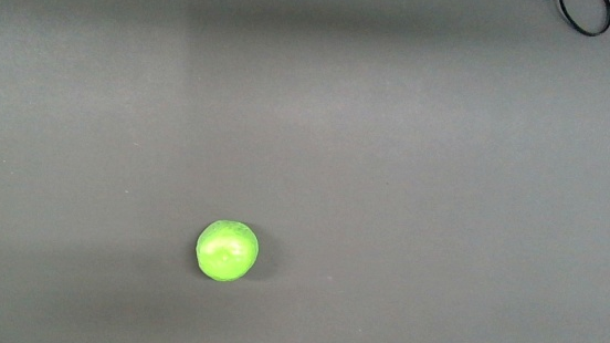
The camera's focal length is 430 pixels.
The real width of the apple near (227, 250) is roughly 3.0 inches.
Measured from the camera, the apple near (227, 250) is 19.5 inches away.
